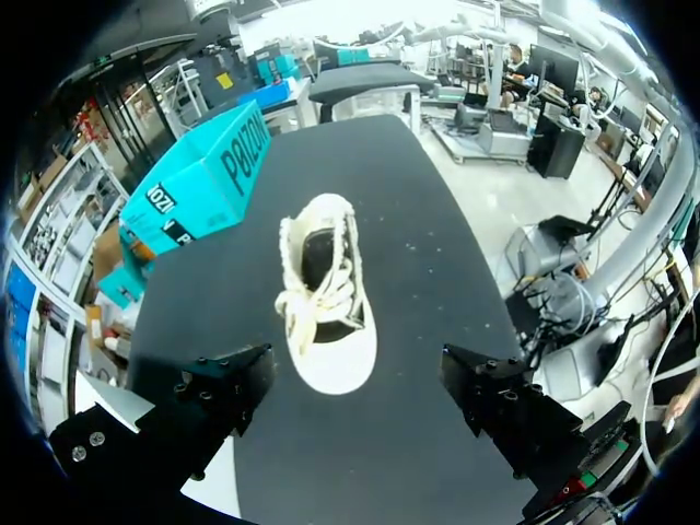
The true width of the shoe is 92 millimeters.
The shoe appears at a camera distance of 206 millimeters.
